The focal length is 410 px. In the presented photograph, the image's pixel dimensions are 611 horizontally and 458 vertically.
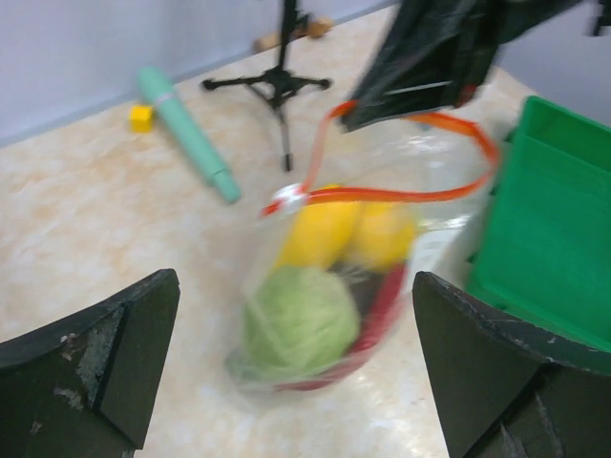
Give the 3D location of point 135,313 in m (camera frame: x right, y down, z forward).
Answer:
(-0.046, 0.023, 0.110)

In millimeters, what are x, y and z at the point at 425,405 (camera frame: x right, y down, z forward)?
(120, 176, 414)

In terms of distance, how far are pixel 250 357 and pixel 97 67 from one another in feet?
1.47

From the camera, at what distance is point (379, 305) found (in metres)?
0.32

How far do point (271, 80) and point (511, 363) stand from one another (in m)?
0.52

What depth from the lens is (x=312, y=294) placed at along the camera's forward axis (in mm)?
306

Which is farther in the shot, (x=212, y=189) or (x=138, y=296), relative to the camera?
(x=212, y=189)

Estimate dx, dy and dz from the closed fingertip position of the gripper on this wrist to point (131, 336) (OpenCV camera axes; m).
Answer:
(-0.041, 0.009, -0.041)

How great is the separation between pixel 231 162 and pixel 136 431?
45.4 cm

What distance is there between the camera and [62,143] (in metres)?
0.51

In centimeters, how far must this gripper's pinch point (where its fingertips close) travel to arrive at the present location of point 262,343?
17.0

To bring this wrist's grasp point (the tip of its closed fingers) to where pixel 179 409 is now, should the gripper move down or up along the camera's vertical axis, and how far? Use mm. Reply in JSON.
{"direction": "down", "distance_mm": 147}

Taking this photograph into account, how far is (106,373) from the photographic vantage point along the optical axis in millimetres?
94

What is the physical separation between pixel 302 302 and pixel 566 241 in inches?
17.31

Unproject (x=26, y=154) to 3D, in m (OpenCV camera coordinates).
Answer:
(-0.344, -0.092, 0.493)

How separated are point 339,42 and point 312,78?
169 millimetres

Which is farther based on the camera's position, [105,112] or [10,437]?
[105,112]

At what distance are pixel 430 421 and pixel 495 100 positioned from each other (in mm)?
549

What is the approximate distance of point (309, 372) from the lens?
30.9 centimetres

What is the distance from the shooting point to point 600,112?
0.74 m

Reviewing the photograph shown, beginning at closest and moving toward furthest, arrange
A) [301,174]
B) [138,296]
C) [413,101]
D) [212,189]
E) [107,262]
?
[138,296] → [413,101] → [107,262] → [212,189] → [301,174]

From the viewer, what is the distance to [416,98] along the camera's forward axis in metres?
0.30

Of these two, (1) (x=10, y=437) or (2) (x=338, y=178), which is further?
(2) (x=338, y=178)

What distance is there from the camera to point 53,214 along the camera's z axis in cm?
45.6

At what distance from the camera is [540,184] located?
0.61 meters

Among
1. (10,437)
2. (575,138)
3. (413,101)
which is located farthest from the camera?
(575,138)

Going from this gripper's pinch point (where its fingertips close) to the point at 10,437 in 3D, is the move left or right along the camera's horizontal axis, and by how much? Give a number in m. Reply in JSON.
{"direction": "left", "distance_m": 0.042}
